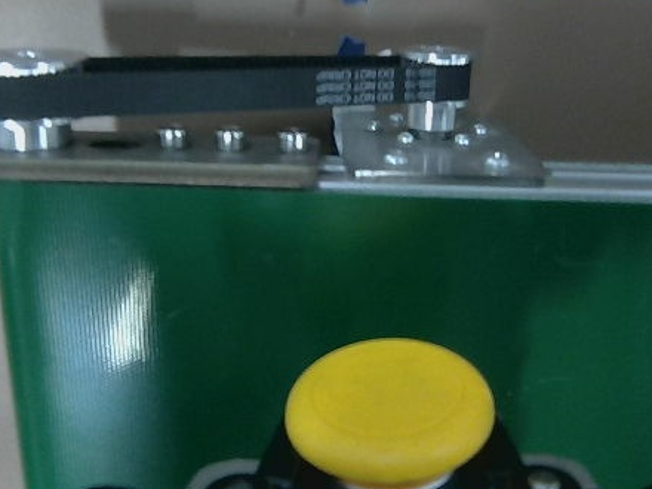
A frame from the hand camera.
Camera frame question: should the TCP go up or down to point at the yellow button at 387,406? up
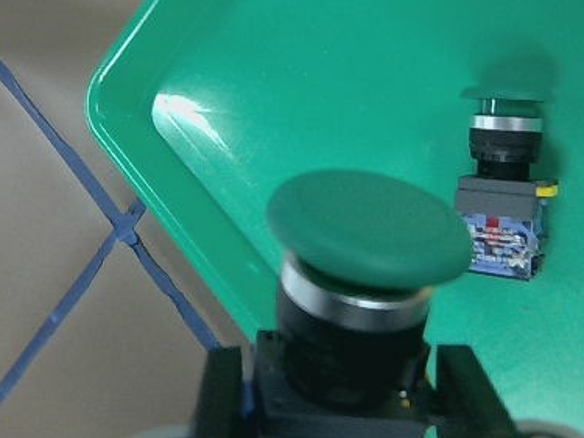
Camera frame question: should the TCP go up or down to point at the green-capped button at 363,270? up
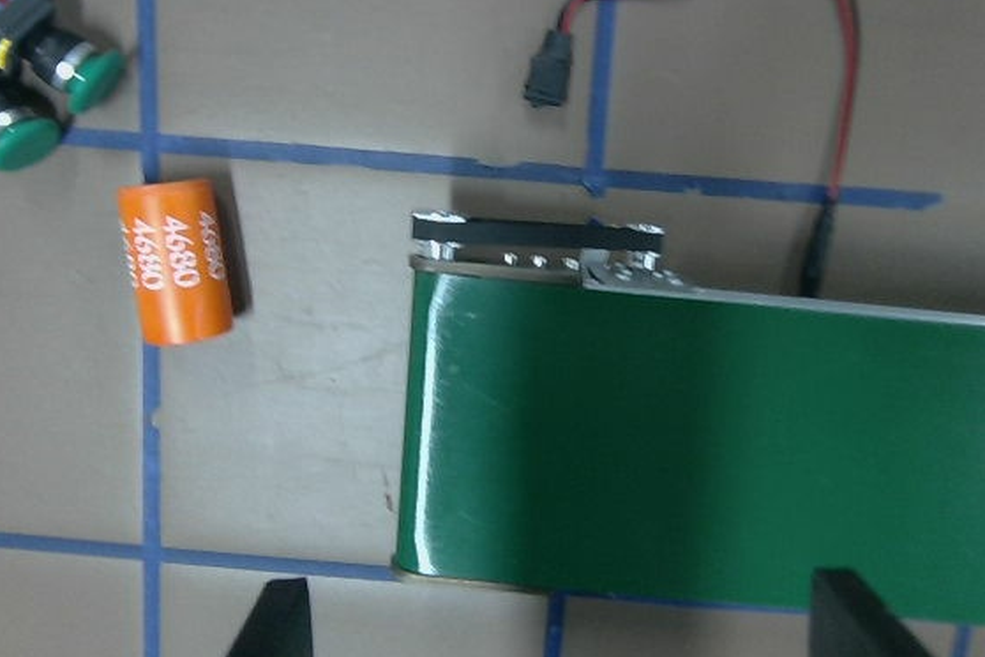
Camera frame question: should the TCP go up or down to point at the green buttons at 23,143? up
